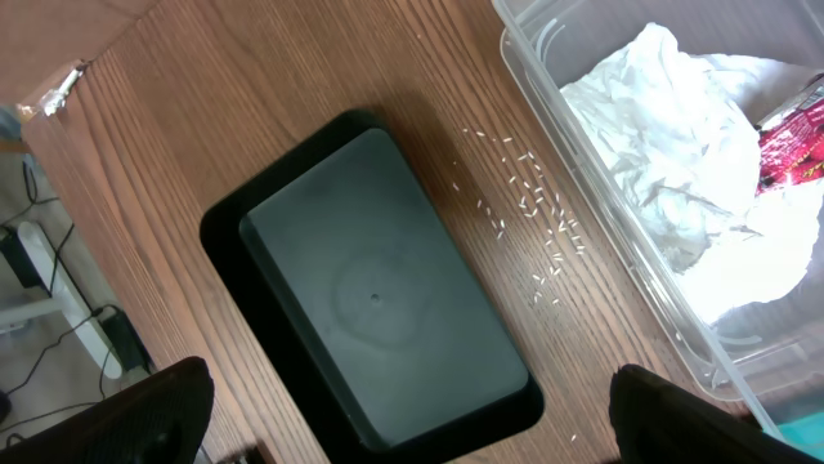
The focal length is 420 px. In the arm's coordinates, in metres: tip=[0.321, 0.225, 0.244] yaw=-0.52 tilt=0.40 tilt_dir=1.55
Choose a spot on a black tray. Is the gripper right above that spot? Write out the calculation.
Black tray: pixel (375, 297)
Where the gripper would land: (472, 242)
Offset right in the picture ≈ -0.083 m
Offset up in the picture ≈ -0.051 m
Picture right, in the arm's axes = (cos(yaw), sin(yaw)) = (cos(-0.52), sin(-0.52)) = (0.868, -0.497)
Picture up, in the arm's axes = (-sin(yaw), cos(yaw)) = (0.497, 0.868)
Move = offset right * picture right + offset up * picture up = -0.083 * (0.868, -0.497) + (-0.051) * (0.497, 0.868) = (-0.097, -0.003) m
Target = tip + move = (0.321, 0.225) + (-0.097, -0.003) = (0.224, 0.222) m
Length of the move = sqrt((-0.097)^2 + (-0.003)^2) = 0.097 m
Lined up (within 0.02 m)? 0.097 >= 0.02, so no
